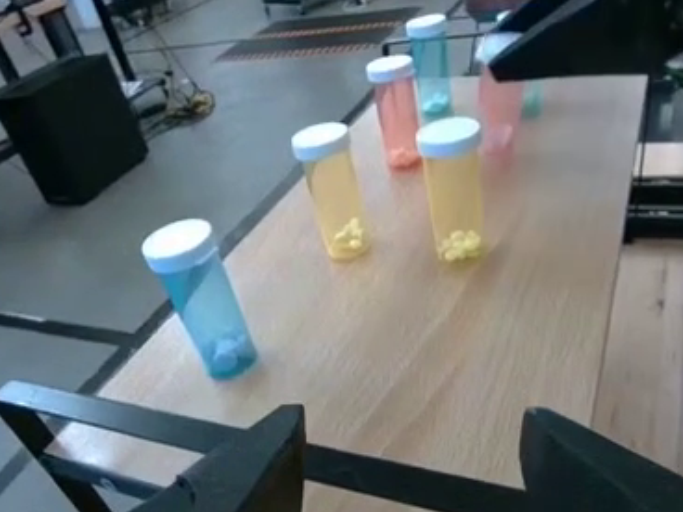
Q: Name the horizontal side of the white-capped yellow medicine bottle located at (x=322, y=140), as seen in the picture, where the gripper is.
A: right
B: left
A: A
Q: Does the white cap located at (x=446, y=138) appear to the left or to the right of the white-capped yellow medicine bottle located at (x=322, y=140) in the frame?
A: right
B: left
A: A
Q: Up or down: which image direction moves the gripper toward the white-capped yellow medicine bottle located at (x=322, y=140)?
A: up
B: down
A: A
